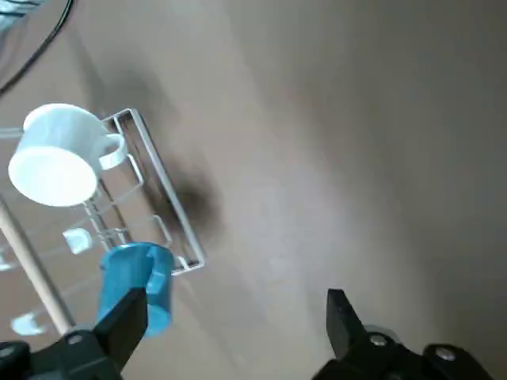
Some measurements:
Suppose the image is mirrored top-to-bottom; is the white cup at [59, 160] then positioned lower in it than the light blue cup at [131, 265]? yes
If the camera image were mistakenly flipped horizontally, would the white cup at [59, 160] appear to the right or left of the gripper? right
